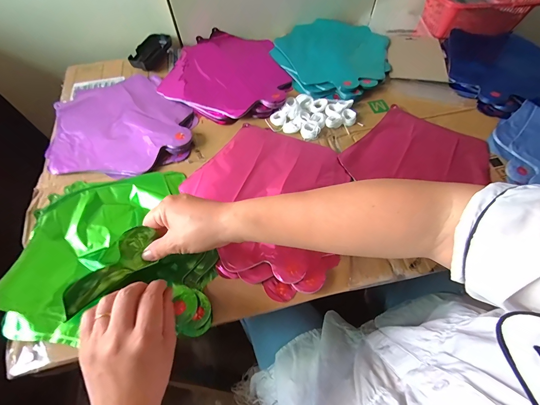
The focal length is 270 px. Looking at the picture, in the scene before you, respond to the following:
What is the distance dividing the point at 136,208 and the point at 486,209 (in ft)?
1.316

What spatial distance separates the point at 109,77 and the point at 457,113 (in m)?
0.691

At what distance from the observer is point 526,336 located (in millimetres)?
184

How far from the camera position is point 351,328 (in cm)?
52.0

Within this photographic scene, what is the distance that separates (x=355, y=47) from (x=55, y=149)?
0.634m

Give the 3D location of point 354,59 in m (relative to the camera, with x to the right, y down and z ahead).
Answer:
(0.185, -0.314, 0.592)

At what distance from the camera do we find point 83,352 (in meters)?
0.238

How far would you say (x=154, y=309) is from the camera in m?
0.254

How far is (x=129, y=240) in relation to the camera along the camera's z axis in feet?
1.013

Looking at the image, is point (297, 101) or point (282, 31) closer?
point (297, 101)

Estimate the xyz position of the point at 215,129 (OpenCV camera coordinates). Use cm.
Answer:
(-9.5, -12.9, 47.6)

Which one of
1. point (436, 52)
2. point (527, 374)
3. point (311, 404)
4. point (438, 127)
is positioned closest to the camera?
point (527, 374)

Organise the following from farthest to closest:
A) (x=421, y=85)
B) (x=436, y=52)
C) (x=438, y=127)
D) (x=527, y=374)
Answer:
(x=436, y=52)
(x=421, y=85)
(x=438, y=127)
(x=527, y=374)

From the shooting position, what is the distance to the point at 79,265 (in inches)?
13.52

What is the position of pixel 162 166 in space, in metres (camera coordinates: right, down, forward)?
(-0.172, -0.057, 0.431)

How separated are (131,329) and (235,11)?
625 mm

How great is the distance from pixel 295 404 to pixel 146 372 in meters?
0.287

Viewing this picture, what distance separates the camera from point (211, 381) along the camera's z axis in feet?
2.872

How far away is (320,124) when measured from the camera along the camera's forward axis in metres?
0.473

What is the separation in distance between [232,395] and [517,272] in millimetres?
685

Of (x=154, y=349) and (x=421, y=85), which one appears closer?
(x=154, y=349)

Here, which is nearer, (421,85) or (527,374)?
(527,374)

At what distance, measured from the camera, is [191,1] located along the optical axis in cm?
54.7
